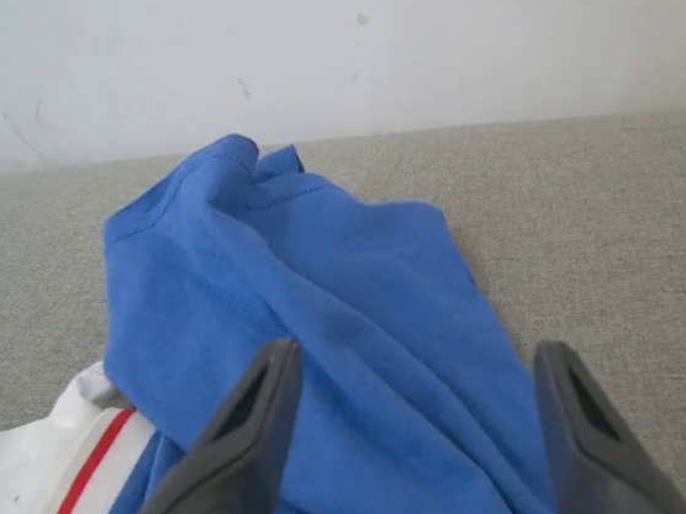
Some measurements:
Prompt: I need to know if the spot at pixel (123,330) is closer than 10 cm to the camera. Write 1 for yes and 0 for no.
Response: 0

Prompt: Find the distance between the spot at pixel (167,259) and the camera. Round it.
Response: 27 cm

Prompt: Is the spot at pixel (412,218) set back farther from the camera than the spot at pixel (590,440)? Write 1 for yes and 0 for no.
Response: 1

